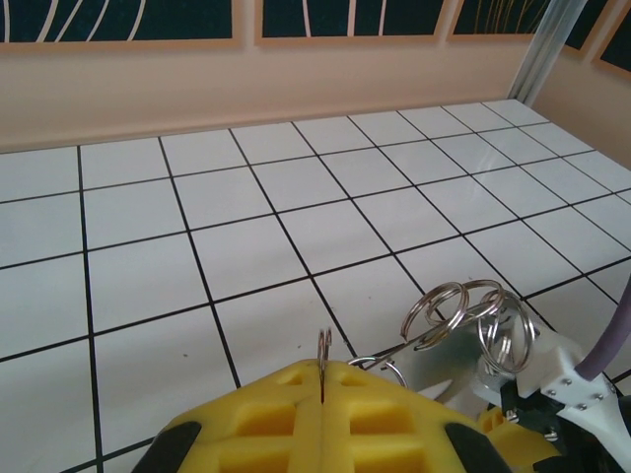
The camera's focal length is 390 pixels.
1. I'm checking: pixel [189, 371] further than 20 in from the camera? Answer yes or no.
no
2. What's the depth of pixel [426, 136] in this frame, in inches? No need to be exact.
approx. 25 in
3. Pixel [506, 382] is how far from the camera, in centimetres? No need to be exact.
approx. 19 cm
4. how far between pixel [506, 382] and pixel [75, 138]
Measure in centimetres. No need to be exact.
approx. 59 cm
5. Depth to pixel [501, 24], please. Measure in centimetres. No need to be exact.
approx. 71 cm
